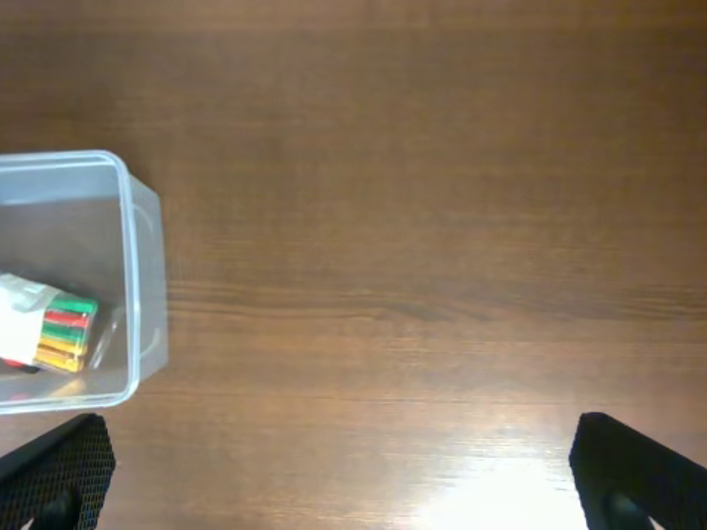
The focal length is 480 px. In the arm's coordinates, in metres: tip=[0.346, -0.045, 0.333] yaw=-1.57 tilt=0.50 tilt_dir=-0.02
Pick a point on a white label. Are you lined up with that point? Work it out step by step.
White label: at (0, 331)
Where the gripper would land: (332, 327)
Offset right in the image ≈ -0.272 m
Offset up in the image ≈ -0.001 m
Image right, in the arm's axes = (cos(yaw), sin(yaw)) = (cos(-1.57), sin(-1.57)) = (0.001, -1.000)
Image up, in the arm's axes = (-sin(yaw), cos(yaw)) = (1.000, 0.001)
Move = offset right × image right + offset up × image up = -0.272 × (0.001, -1.000) + (-0.001) × (1.000, 0.001) = (-0.001, 0.272) m
Target = tip + move = (0.346, -0.045) + (-0.001, 0.272) = (0.345, 0.227) m
Length of the move = √((-0.001)² + 0.272²) = 0.272 m
Lined up (within 0.02 m)? 0.272 ≥ 0.02, so no
